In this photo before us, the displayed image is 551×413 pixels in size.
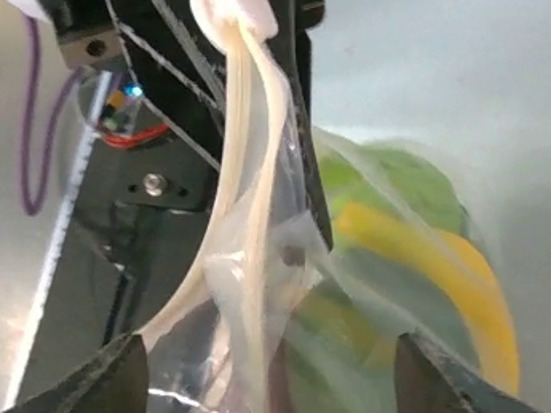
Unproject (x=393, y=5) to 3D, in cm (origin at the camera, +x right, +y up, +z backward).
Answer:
(7.4, 12.5, -44.5)

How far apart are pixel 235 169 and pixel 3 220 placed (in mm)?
419

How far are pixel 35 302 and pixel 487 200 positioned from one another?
1.005 ft

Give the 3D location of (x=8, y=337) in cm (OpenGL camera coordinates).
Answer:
(-18.7, -9.2, -47.2)

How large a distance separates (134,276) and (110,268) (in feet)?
0.066

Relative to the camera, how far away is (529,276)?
1.160 feet

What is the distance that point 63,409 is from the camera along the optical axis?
0.095 meters

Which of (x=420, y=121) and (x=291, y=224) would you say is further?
(x=420, y=121)

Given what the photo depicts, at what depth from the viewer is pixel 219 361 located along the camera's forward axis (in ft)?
0.455

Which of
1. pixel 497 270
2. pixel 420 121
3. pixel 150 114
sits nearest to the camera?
pixel 497 270

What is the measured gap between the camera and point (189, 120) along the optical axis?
197 mm

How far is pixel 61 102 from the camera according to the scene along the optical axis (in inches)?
20.74

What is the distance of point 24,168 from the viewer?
521mm

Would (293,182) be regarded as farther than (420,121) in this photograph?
No

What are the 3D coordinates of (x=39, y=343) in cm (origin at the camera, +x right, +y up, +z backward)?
(-16.0, -9.3, -45.7)

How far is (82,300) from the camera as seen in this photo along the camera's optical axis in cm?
45.4

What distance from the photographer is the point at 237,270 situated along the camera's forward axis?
0.431ft

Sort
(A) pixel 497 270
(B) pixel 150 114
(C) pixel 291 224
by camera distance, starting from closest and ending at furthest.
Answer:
(C) pixel 291 224 → (A) pixel 497 270 → (B) pixel 150 114

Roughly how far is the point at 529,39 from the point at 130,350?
13.61 inches

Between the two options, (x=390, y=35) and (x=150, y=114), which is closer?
(x=390, y=35)

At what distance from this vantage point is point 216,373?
0.139 m

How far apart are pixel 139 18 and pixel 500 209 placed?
0.251 m
